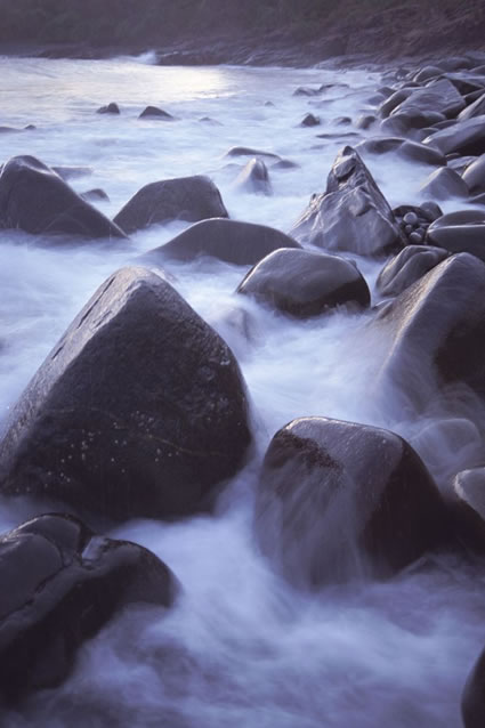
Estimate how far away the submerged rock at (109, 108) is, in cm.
1071.9
